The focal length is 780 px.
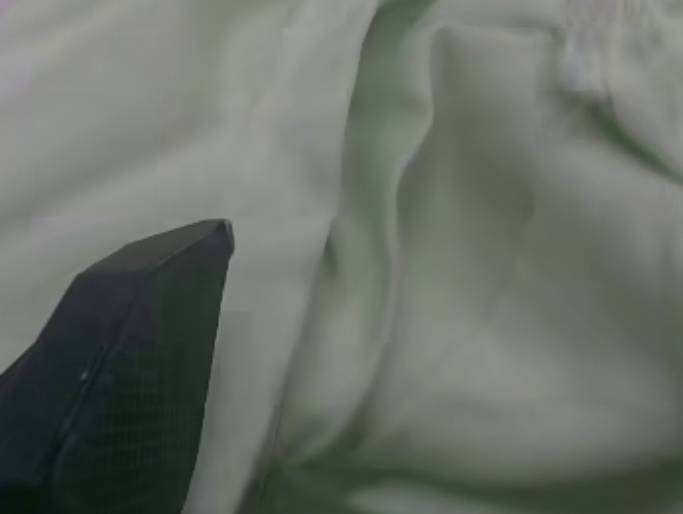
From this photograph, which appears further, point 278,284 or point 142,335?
point 278,284

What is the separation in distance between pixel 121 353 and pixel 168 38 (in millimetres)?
71

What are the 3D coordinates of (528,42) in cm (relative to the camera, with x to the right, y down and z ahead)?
(2.8, -3.2, 11.1)

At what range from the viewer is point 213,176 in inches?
4.62

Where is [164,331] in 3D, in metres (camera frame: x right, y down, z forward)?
(-0.017, 0.007, 0.079)

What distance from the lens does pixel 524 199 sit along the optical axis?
0.345 feet

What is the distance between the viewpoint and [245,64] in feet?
0.43

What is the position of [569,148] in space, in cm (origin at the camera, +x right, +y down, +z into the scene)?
(3.1, -1.5, 10.4)

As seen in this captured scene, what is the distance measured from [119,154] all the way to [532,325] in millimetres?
66

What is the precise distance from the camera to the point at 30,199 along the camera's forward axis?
0.372 feet

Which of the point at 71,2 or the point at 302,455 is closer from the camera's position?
the point at 302,455

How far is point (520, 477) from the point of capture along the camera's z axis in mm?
95

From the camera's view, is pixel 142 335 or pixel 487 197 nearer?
pixel 142 335

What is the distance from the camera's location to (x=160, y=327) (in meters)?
0.08

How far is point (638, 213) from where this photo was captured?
9.9cm

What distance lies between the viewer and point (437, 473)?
9.9 centimetres

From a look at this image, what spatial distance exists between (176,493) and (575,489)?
0.05 m

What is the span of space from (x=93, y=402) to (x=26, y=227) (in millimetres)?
54

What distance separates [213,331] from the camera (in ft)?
0.29

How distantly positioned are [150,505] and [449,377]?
0.04m

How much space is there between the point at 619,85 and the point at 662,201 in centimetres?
1.9
